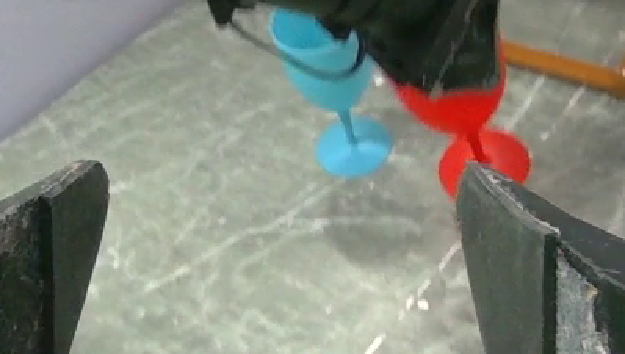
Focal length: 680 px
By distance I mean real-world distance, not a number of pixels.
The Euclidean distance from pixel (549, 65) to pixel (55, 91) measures 57 cm.
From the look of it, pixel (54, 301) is 12 cm from the camera.
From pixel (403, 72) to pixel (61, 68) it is 58 cm.
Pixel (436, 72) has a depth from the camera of 36 cm.
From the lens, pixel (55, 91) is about 83 cm away.
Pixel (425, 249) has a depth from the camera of 58 cm.
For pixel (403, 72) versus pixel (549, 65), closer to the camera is pixel (403, 72).
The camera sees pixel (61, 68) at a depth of 82 cm.
